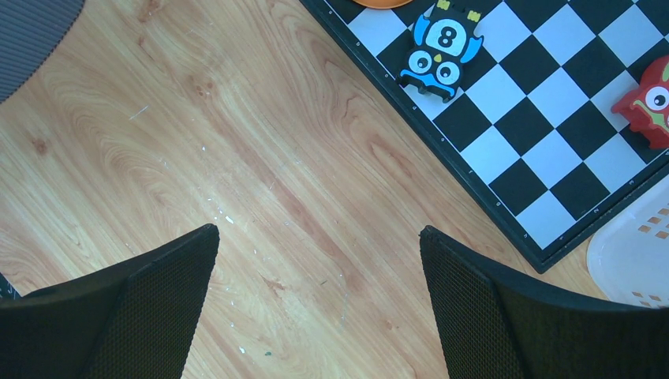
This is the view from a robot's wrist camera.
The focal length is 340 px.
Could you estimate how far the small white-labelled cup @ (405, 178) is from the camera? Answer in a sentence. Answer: This image doesn't seem to have a small white-labelled cup in it.
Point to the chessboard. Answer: (552, 134)
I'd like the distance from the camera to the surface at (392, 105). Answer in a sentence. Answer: Its depth is about 11.4 inches.
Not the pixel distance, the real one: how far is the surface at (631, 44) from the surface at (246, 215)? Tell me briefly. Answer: Estimated: 13.9 inches.
